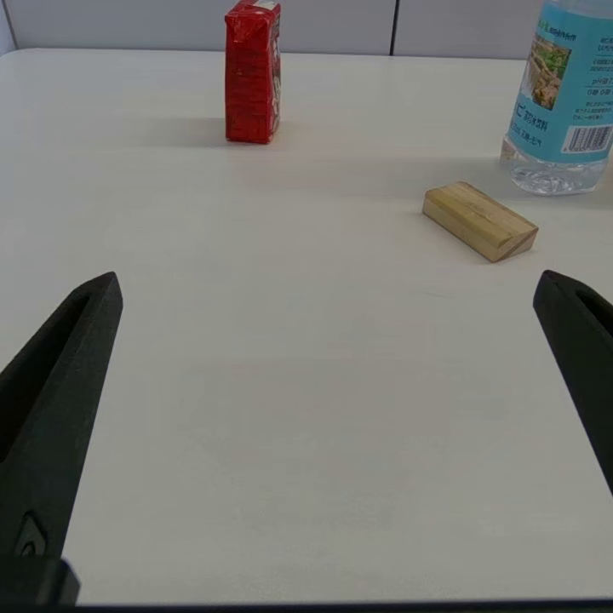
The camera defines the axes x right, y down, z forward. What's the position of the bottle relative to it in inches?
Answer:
[6.4, -6.0, 11.6]
